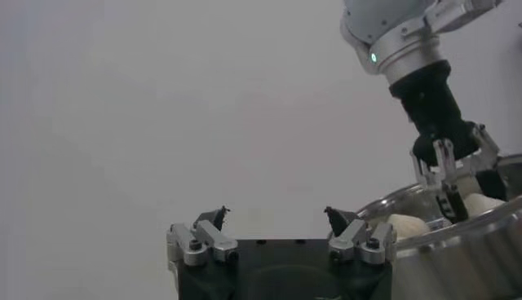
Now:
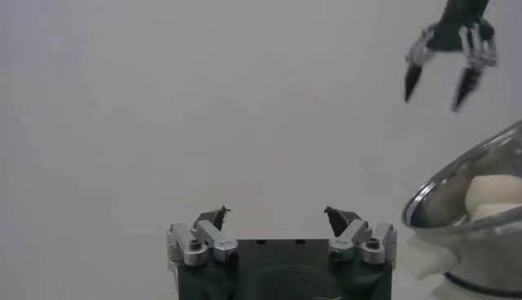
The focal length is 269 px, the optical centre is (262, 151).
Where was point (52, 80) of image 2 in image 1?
[18, 31]
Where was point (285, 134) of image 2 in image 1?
[245, 143]
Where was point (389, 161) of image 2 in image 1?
[332, 188]
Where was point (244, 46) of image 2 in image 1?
[226, 52]
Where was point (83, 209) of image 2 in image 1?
[20, 172]
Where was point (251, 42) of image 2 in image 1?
[234, 51]
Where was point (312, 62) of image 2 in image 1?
[285, 84]
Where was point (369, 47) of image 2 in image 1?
[336, 84]
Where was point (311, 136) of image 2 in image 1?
[268, 150]
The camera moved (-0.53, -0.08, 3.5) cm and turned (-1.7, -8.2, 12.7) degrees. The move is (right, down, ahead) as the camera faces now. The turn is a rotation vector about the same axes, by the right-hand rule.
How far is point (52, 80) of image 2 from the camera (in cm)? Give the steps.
In image 1: (18, 31)
Lens distortion: small
With the camera's turn undone = (18, 31) rotated by (1.7, 8.2, -12.7) degrees = (60, 83)
Parallax in x = 60 - 52 = 8 px, too small to triangulate
Estimated depth: about 63.0 cm
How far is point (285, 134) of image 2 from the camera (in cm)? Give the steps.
In image 1: (245, 143)
Lens distortion: small
With the camera's turn undone = (245, 143) rotated by (1.7, 8.2, -12.7) degrees = (281, 135)
Parallax in x = 281 - 285 = -4 px, too small to triangulate
Estimated depth: about 61.6 cm
